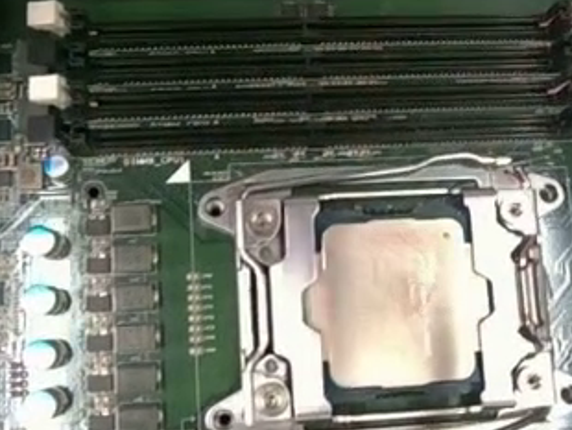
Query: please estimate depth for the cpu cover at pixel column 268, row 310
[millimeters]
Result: 192 mm
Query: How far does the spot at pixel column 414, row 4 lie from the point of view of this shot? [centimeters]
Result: 21.2 cm
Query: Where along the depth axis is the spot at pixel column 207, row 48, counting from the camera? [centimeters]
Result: 20.6 cm
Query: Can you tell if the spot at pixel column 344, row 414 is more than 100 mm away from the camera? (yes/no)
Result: yes
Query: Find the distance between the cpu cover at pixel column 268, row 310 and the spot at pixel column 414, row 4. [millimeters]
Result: 98 mm
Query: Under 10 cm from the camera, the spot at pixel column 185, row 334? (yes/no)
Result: no
